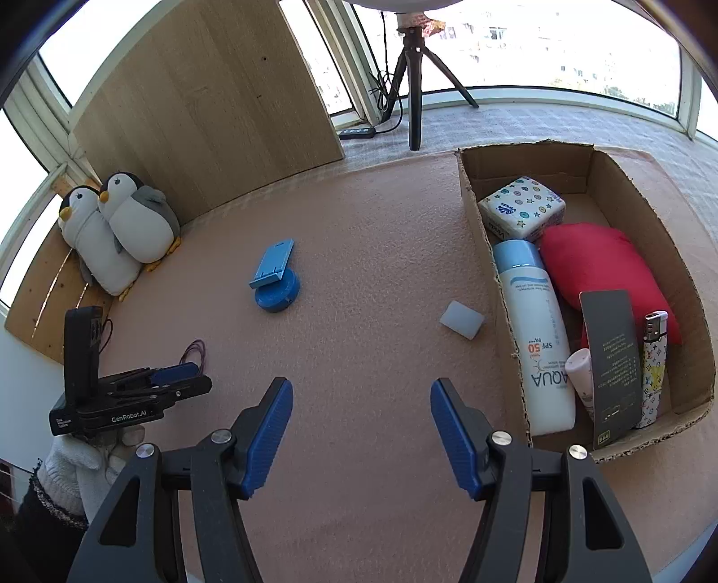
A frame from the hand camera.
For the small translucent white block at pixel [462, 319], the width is 0.8 inches.
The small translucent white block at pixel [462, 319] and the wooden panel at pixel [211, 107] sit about 18.6 inches from each other.
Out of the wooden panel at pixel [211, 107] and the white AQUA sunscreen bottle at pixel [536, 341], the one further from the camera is the wooden panel.
